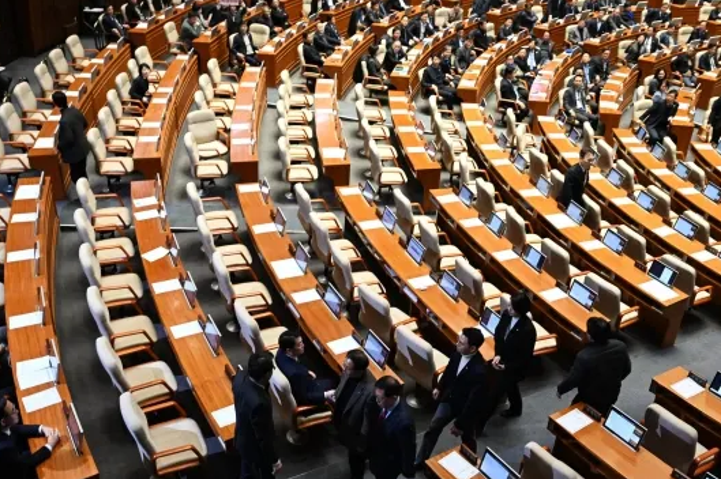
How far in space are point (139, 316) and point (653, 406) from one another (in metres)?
4.51

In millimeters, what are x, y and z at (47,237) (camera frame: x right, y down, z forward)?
(-3334, -22, 8000)

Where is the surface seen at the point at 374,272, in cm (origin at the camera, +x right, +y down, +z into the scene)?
(16, 40, 903)

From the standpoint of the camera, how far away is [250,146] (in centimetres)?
1027

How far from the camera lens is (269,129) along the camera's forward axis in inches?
507

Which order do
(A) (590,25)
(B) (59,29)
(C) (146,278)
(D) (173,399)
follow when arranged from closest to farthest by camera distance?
(D) (173,399)
(C) (146,278)
(B) (59,29)
(A) (590,25)

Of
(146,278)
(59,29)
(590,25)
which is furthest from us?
(590,25)

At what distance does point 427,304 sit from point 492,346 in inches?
33.4

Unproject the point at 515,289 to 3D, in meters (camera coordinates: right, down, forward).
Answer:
(1.70, 0.54, 8.25)

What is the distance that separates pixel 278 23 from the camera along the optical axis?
1708cm

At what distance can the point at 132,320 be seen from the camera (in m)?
6.84

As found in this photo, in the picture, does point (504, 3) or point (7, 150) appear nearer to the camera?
point (7, 150)

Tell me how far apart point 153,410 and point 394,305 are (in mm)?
3177

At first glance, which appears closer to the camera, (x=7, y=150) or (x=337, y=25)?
(x=7, y=150)

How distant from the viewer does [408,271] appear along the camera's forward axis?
25.8ft

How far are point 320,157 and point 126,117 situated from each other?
3.21 m

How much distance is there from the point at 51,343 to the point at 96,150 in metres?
4.25

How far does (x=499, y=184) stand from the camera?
10946 mm

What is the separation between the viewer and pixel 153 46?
14943 millimetres

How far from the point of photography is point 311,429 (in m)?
6.37

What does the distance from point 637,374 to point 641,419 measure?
0.73 metres

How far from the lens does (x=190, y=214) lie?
9747mm

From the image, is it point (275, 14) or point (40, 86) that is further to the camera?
point (275, 14)
